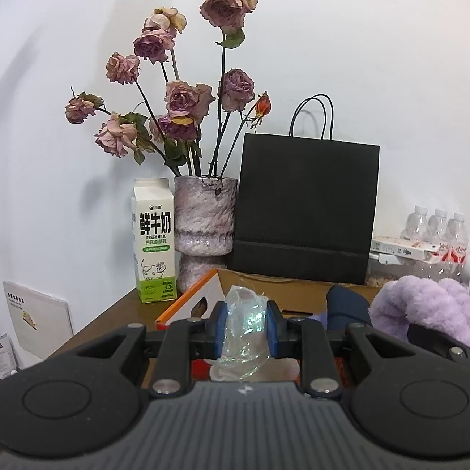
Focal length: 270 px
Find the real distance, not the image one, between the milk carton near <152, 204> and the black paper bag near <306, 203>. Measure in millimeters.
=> They're about 275 mm apart.
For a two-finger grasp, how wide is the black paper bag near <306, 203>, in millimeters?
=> That'd be about 252 mm.
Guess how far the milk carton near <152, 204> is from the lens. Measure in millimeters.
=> It's about 458 mm away.
